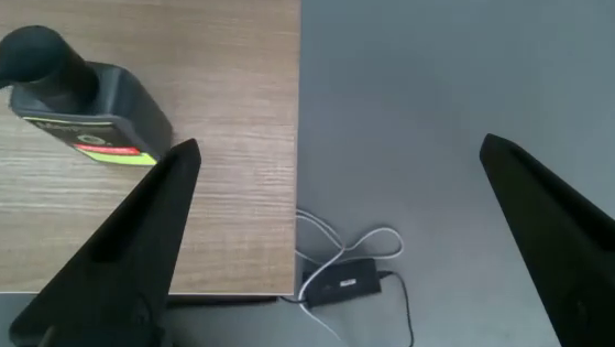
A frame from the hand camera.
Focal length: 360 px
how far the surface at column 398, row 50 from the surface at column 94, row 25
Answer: Approximately 992 mm.
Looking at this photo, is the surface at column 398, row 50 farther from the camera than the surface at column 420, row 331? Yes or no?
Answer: Yes.
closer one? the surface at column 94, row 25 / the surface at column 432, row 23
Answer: The surface at column 94, row 25.
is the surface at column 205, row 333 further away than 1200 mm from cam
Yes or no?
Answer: No.
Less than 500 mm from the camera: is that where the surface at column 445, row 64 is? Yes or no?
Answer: No.
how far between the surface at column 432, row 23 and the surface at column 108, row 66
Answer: Approximately 1168 mm.
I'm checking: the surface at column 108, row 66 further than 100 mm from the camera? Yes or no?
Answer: Yes.
